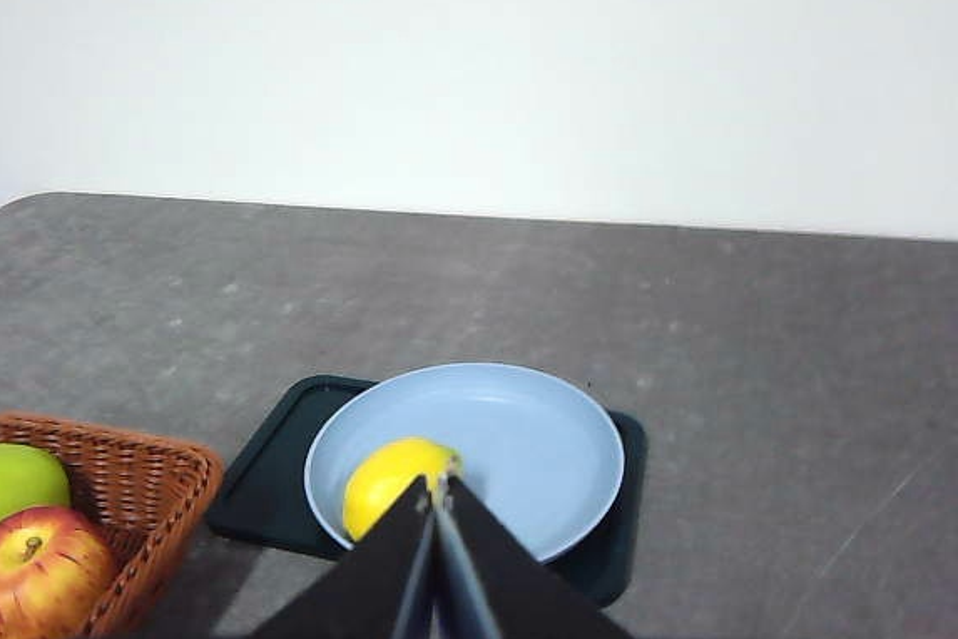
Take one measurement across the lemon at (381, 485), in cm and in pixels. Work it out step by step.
Actual size ≈ 6.7 cm
Edge pixels: (343, 510), (442, 445)
Size in the image = √((442 - 343)² + (510 - 445)²) = 118 px
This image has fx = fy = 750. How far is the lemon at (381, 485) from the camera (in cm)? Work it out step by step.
Distance from the camera = focal length × actual size / size in the image = 750 × 6.7 / 118 = 42.6 cm
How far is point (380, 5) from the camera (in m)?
0.75
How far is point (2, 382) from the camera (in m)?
0.63
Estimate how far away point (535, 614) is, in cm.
8.4
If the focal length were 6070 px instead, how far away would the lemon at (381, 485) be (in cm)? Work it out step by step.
Distance from the camera = focal length × actual size / size in the image = 6070 × 6.7 / 118 = 344.7 cm
